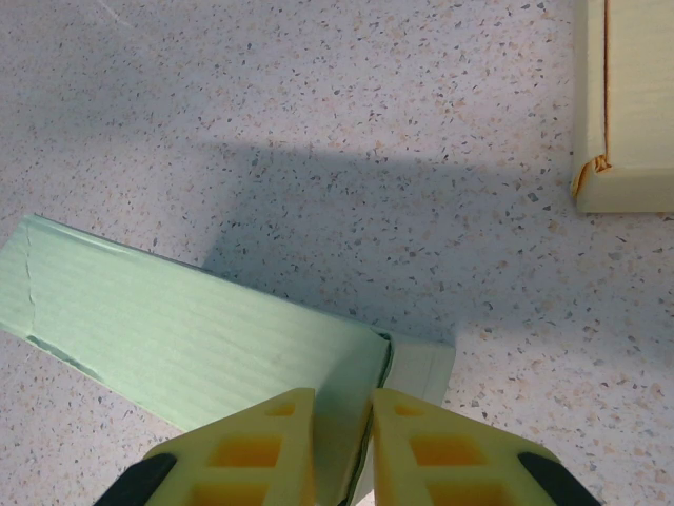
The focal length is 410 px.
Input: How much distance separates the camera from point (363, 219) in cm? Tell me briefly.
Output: Maybe 21.2 centimeters.
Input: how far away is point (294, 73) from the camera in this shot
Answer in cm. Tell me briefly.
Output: The camera is 24.9 centimeters from point (294, 73).
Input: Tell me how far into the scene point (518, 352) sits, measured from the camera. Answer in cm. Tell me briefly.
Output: Approximately 17.2 centimeters.
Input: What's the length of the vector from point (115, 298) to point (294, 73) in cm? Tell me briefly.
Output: Estimated: 18.0 centimeters.
